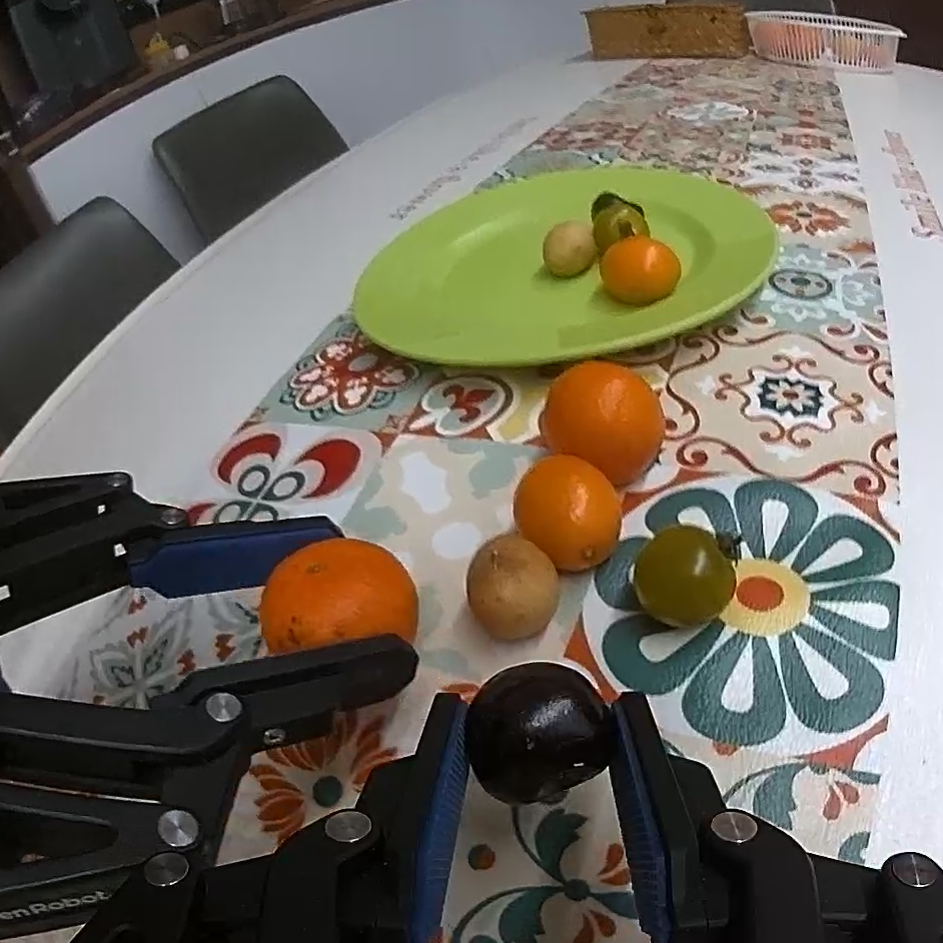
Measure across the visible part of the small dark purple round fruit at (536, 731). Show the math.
True size ≈ 2.6 cm
Opposite edges: (499, 672), (572, 788)
Size in the image = √((572 − 499)² + (788 − 672)²) = 137 px
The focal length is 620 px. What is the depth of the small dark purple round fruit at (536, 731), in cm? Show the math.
Distance from the camera = focal length × true size / size in the image = 620 × 2.6 / 137 = 11.8 cm
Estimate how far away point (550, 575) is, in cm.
16.9
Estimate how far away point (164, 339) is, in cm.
39.3
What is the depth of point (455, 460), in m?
0.23
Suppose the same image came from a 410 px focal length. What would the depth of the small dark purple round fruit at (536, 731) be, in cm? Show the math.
Distance from the camera = focal length × true size / size in the image = 410 × 2.6 / 137 = 7.8 cm
